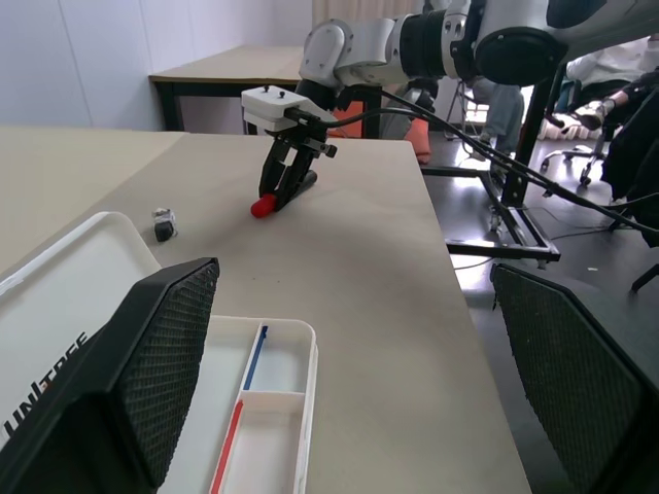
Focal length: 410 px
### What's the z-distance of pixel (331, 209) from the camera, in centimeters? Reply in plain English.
The distance from the camera to pixel (331, 209) is 46.5 cm.

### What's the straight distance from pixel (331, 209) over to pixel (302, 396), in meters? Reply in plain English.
The distance of pixel (331, 209) from pixel (302, 396) is about 0.274 m.

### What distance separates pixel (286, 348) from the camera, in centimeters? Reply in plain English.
From the viewpoint of this photo, pixel (286, 348) is 26.5 cm away.

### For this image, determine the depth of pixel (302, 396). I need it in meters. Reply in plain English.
Pixel (302, 396) has a depth from the camera of 0.223 m.

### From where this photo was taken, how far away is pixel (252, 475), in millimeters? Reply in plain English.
The distance between the lens and pixel (252, 475) is 190 mm.

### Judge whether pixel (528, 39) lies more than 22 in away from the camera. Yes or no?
no

